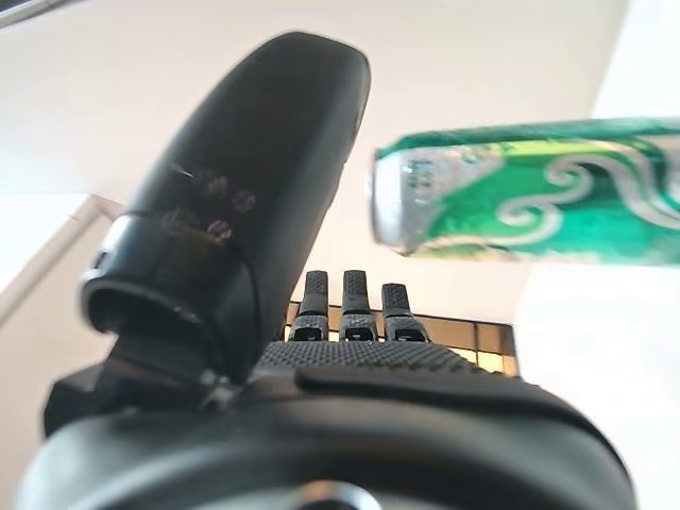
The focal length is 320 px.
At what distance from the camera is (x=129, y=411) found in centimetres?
5.1

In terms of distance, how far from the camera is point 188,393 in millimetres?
51

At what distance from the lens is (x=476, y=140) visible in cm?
13.9

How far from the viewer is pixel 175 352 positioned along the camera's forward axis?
0.053 metres

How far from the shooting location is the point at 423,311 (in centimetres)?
61.0

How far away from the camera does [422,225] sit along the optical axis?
0.149 meters

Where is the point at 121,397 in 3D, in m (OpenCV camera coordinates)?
(-0.031, 0.023, 0.050)

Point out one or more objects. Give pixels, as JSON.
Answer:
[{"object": "can", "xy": [530, 191]}]

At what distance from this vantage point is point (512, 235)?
13.8 centimetres

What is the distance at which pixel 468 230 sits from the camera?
0.143 m
